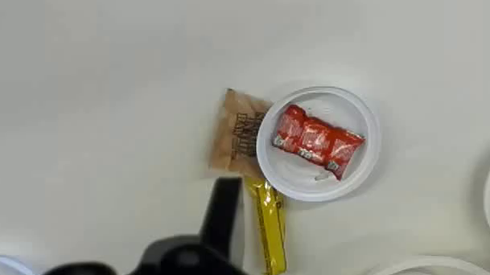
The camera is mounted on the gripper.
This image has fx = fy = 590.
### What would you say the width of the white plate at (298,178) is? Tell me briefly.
About 94 millimetres, judging by the image.

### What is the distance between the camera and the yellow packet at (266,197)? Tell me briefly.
About 451 millimetres from the camera.

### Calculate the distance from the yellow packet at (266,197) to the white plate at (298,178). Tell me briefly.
Roughly 28 millimetres in a straight line.

